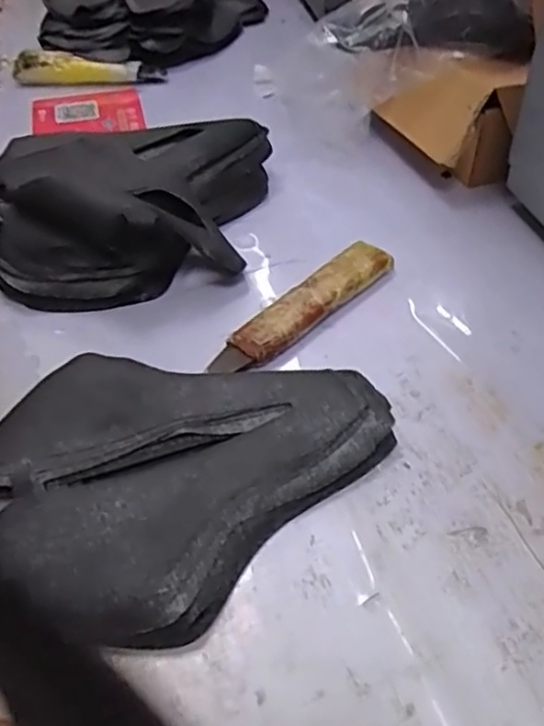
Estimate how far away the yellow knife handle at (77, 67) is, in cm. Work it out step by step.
Opposite edges: (12, 67), (141, 67)
Actual size ≈ 15.3 cm
Size in pixels = 141 - 12 = 129 px
Focal length ≈ 680 px
Depth = focal length · actual size / size in pixels = 680 · 15.3 / 129 = 80.7 cm
